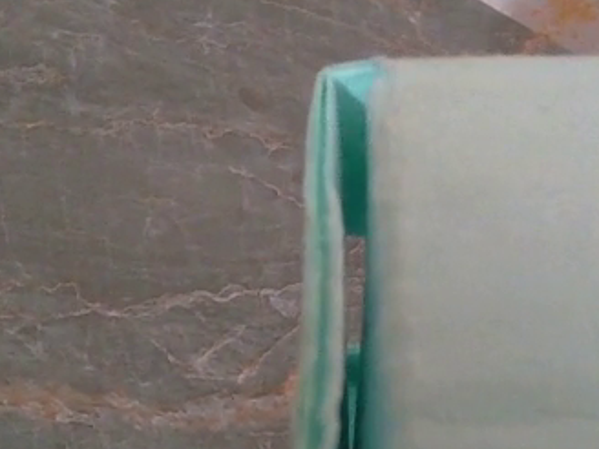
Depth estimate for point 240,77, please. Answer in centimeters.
Approx. 29 centimeters.
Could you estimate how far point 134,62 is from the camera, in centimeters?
Approx. 28 centimeters.
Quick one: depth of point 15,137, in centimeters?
Approx. 24 centimeters.
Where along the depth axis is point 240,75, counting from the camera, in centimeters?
Approx. 30 centimeters.
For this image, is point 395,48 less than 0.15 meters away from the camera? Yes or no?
No.
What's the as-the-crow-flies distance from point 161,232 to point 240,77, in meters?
Approx. 0.09 meters.
